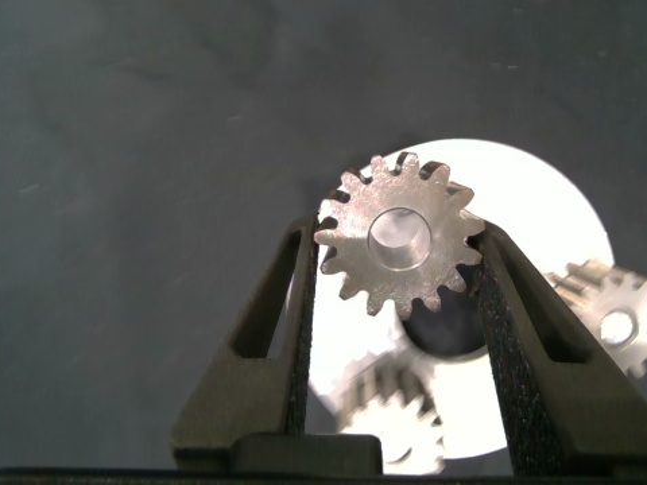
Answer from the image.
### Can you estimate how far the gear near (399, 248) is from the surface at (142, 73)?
13.6cm

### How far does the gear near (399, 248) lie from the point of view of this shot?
11.1cm

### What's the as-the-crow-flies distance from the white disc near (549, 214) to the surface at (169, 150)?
16.0cm

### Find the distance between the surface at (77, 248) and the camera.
19.2cm

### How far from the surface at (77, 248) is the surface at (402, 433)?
15.3cm

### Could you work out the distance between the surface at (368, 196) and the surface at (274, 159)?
8.7cm

